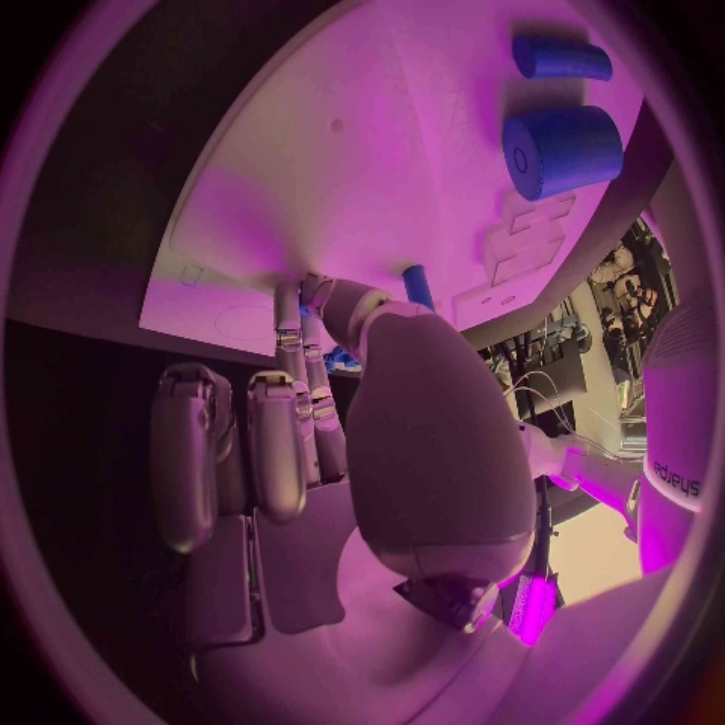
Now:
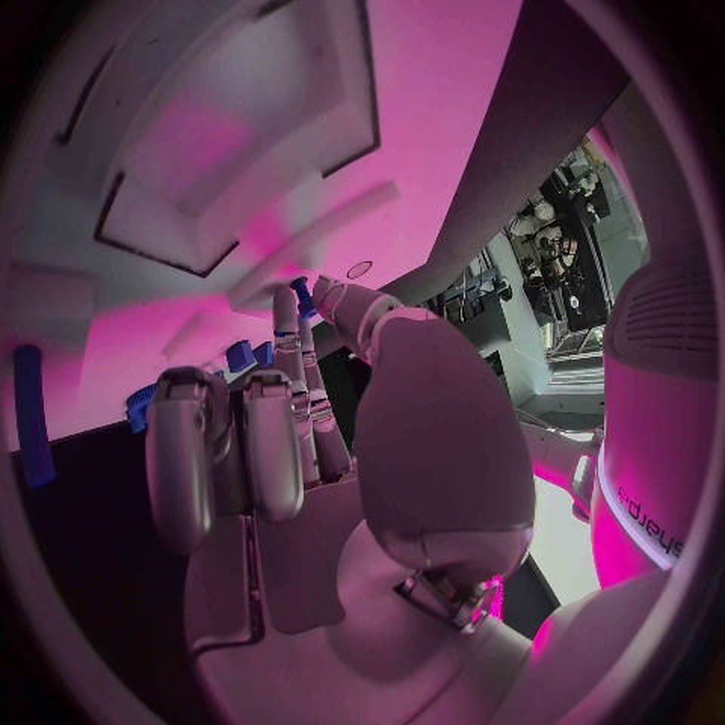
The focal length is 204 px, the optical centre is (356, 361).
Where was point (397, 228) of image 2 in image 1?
[532, 282]
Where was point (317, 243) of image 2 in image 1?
[506, 284]
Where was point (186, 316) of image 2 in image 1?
[437, 299]
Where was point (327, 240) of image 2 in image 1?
[510, 284]
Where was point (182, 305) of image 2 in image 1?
[444, 293]
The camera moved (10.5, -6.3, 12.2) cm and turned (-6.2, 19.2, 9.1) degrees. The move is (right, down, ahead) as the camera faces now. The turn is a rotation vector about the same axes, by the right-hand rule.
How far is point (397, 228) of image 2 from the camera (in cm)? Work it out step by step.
Same point in image 1: (532, 282)
Lens distortion: too large to triangulate
Depth ≈ 12.3 cm
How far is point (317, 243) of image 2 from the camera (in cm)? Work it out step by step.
Same point in image 1: (506, 284)
Lens distortion: too large to triangulate
Depth ≈ 9.7 cm
